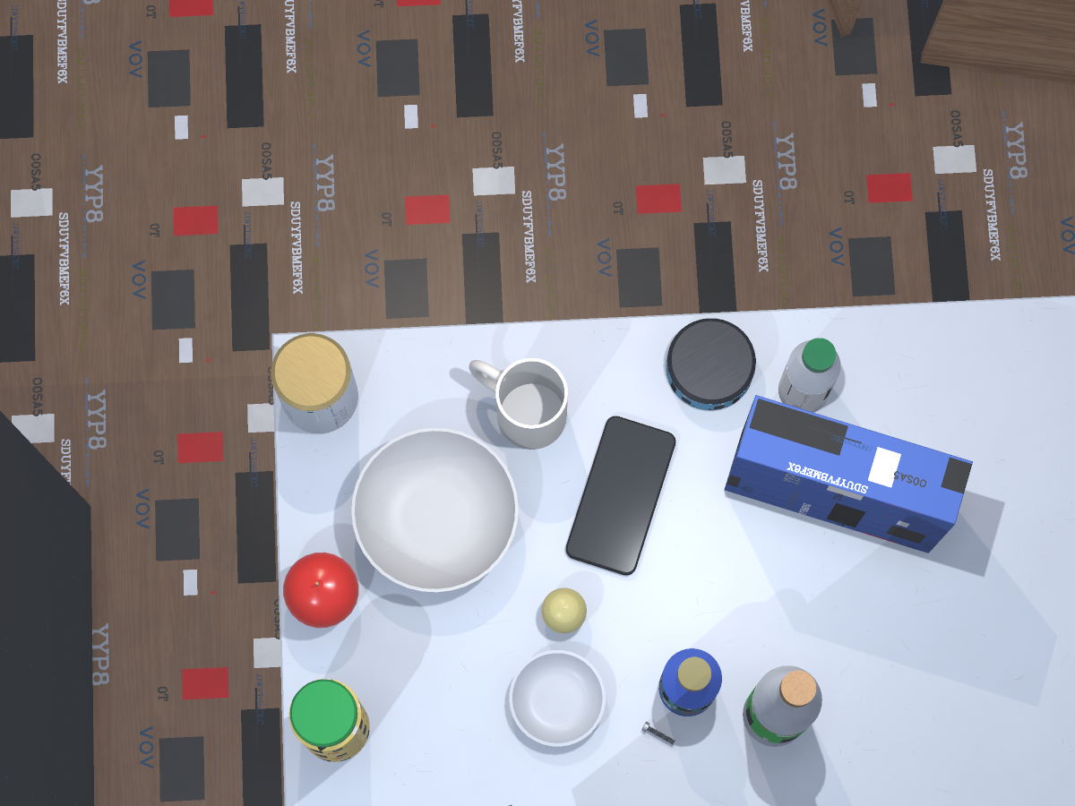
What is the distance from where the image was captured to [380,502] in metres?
2.458

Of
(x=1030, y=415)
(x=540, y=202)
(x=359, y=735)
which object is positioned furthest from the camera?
(x=540, y=202)

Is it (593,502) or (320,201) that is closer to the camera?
(593,502)

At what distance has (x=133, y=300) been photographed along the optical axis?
3.453 m

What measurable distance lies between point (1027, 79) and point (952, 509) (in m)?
1.361

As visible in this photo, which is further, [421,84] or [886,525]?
[421,84]

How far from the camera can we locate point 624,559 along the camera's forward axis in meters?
2.451

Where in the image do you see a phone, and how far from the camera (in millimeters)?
[621, 495], 2464 millimeters

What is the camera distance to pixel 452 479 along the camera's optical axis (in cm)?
247.1

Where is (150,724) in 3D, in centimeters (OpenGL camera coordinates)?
(-49.9, -41.4, -332.9)

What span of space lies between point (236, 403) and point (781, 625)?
1181 millimetres

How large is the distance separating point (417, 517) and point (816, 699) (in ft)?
1.428

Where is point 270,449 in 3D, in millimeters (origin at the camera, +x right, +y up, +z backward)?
(-353, -61, -3408)

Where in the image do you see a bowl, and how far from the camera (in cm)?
[557, 698], 242.6 cm

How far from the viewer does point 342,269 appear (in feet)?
11.358

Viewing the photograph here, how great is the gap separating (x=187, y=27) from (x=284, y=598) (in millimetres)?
1346

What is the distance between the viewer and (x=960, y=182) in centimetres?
348.8

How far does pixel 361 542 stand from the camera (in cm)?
242.0

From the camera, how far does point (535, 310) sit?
3449 millimetres
